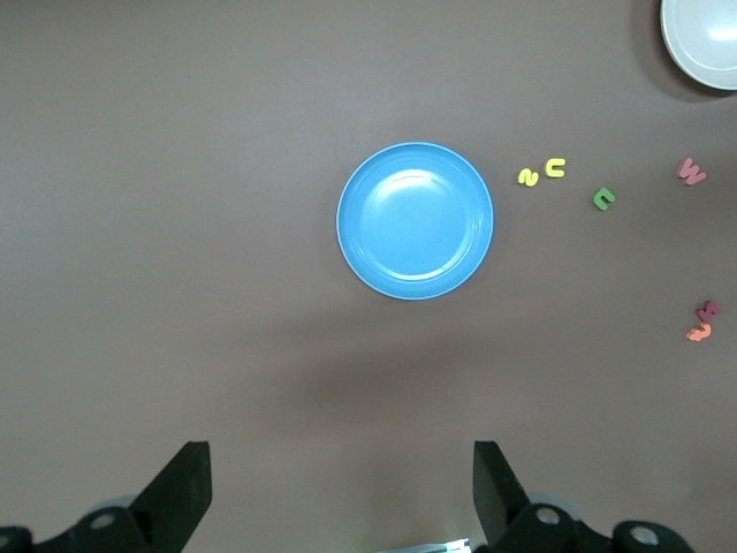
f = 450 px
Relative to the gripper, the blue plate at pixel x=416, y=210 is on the right.
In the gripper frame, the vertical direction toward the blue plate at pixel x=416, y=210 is up.
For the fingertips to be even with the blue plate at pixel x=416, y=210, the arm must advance 42.7cm.
